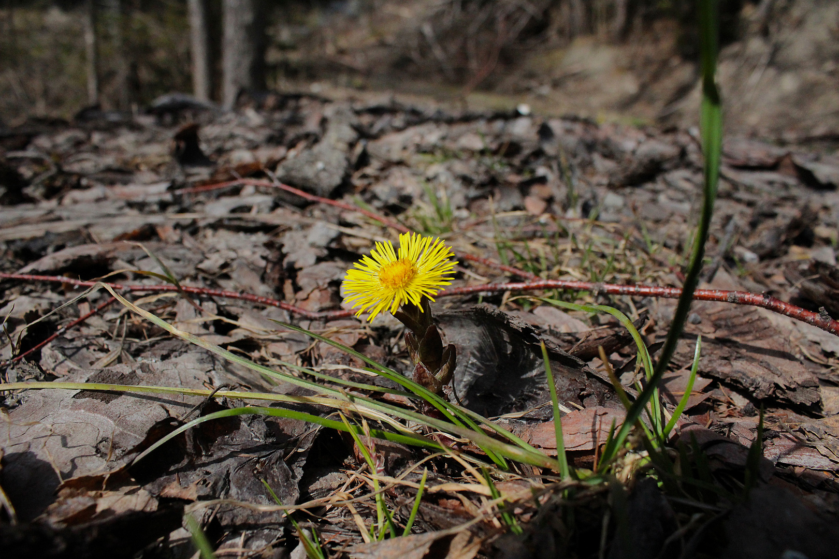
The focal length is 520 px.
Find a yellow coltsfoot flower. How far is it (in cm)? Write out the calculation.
Location: (399, 274)
Edge pixels: (344, 298), (451, 252)
Span in the image = √((451 - 344)² + (298 - 252)²) = 116 px
Physical span ≈ 2.7 cm
Distance = focal length · physical span / span in the image = 520 · 2.7 / 116 = 12.1 cm
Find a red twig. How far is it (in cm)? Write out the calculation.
Location: (300, 193)
Edge pixels: (175, 190), (408, 229)
Span in the image = √((408 - 175)² + (229 - 190)²) = 236 px
Physical span ≈ 9.5 cm
Distance = focal length · physical span / span in the image = 520 · 9.5 / 236 = 20.9 cm
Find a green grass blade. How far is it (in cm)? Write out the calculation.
Location: (292, 415)
Edge pixels: (146, 449), (443, 449)
Span in the image = 443 - 146 = 297 px
Physical span ≈ 6.1 cm
Distance = focal length · physical span / span in the image = 520 · 6.1 / 297 = 10.7 cm
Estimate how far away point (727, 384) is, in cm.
13.5
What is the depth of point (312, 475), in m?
0.12
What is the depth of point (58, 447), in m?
0.11
